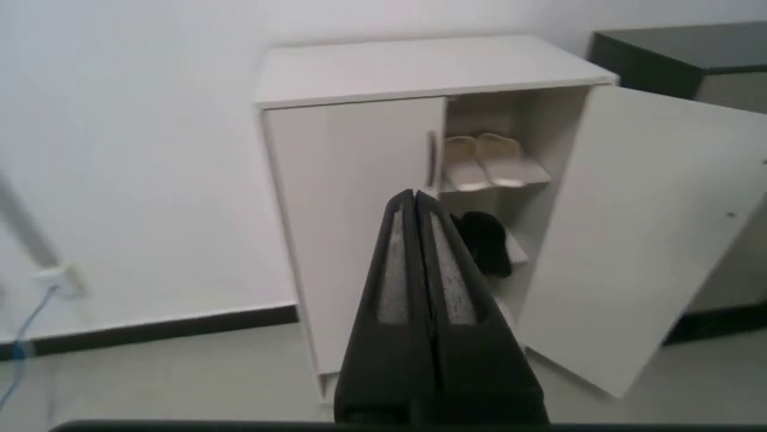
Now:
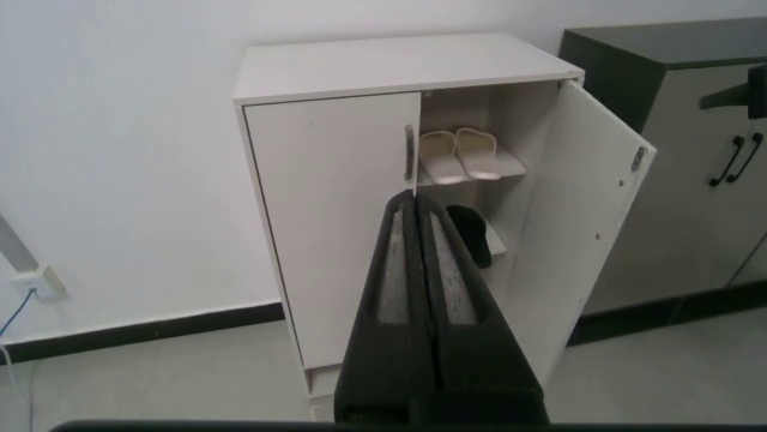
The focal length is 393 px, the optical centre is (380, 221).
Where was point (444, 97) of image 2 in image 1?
[467, 102]
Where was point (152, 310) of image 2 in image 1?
[170, 309]
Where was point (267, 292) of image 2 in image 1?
[284, 294]
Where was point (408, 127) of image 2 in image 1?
[431, 133]
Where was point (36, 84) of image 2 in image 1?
[62, 85]
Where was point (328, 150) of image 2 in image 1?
[349, 155]
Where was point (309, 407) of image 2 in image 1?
[322, 411]
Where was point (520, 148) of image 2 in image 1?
[546, 154]
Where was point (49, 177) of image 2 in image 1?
[73, 176]
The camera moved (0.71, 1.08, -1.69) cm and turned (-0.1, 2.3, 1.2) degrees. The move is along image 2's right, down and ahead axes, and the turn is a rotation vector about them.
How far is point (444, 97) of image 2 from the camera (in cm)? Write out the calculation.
In image 1: (467, 102)
Lens distortion: small
Corrected for the turn = (467, 102) rotated by (0.1, -2.3, -1.2) degrees = (448, 101)
Shift in x = 448 - 444 = 4 px, too small to triangulate
Depth by eye ≈ 94.0 cm
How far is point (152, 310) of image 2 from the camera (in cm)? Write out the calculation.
In image 1: (170, 309)
Lens distortion: small
Corrected for the turn = (170, 309) rotated by (0.1, -2.3, -1.2) degrees = (151, 315)
Shift in y = 315 - 310 = 5 px, too small to triangulate
Depth by eye ≈ 115.6 cm
